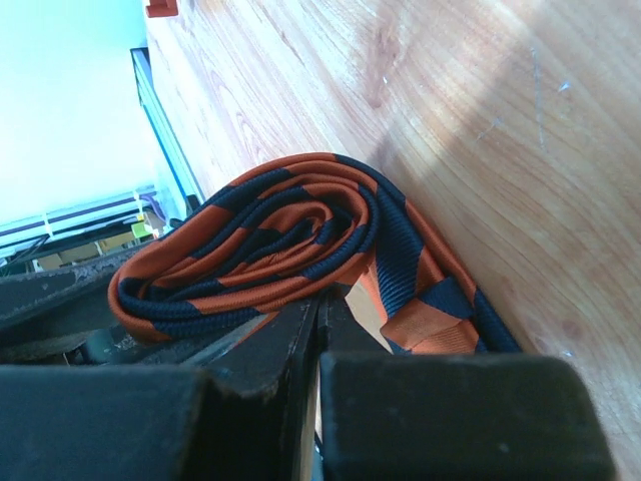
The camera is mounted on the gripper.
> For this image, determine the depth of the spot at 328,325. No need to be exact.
about 103 mm
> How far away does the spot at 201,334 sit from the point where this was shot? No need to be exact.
about 117 mm
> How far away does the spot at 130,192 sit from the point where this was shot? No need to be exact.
about 751 mm
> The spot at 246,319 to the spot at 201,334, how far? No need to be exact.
about 13 mm
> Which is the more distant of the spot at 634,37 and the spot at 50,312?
the spot at 50,312
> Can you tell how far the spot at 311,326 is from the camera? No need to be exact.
about 109 mm
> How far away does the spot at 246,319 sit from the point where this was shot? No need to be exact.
about 118 mm
